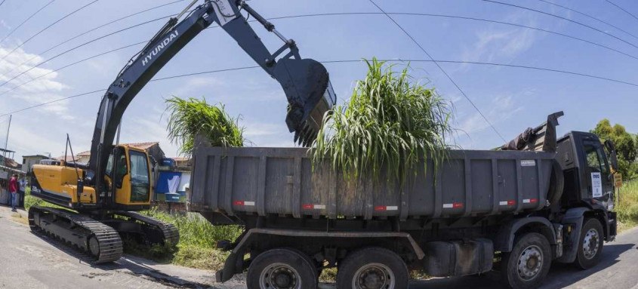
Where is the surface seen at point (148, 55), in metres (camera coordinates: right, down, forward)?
(-3.60, -1.88, 8.21)

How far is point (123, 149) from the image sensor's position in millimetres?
8820

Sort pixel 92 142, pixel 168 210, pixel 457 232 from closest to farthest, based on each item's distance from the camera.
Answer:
pixel 457 232 < pixel 92 142 < pixel 168 210

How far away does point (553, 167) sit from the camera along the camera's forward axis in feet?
20.0

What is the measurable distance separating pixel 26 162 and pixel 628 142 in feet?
123

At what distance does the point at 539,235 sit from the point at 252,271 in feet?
13.8

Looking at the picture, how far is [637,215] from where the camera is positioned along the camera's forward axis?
12.4m

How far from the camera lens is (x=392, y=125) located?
467 cm

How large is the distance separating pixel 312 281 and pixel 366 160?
1.61 m

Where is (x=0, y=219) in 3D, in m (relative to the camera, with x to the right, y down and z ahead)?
(-9.25, 2.17, 11.30)

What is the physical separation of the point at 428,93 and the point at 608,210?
4.69 meters

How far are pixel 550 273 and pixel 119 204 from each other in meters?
8.73

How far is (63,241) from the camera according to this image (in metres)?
8.55

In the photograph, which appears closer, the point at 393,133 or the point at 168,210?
the point at 393,133

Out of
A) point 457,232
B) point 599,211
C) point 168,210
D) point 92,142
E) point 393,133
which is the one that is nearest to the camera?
point 393,133

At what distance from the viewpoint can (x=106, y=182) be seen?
29.1ft

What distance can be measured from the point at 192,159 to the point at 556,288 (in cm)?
541

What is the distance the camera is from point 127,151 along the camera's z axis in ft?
29.0

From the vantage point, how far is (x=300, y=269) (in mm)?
4672

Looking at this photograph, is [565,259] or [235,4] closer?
[565,259]

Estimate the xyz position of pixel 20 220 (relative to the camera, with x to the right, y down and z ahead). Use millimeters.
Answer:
(-9121, 2326, 11867)

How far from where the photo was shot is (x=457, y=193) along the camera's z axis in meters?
5.04

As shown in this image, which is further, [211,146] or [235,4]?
[235,4]
